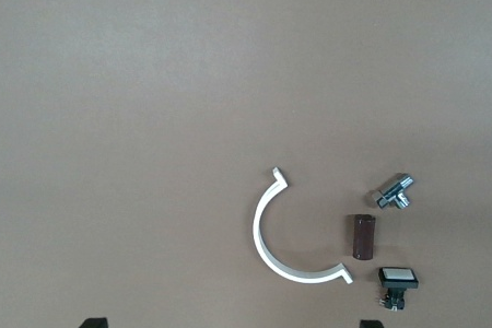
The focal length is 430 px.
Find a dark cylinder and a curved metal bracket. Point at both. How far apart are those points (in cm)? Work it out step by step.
Dark cylinder: at (364, 223), depth ≈ 59.4 cm
Curved metal bracket: at (338, 271), depth ≈ 61.6 cm
Gap in the image plane ≈ 7.9 cm
Depth gap = 61.6 - 59.4 = 2.2 cm
Distance = sqrt(gap in the image plane^2 + depth gap^2) = sqrt(7.9^2 + 2.2^2) = 8.2 cm
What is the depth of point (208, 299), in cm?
66.3
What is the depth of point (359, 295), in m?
0.645
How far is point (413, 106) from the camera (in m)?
0.577
